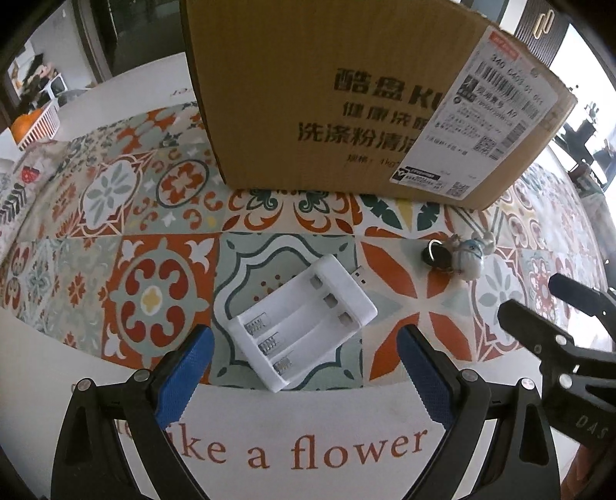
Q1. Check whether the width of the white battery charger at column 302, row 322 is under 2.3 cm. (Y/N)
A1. N

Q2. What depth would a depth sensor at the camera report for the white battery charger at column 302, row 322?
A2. 13.1 cm

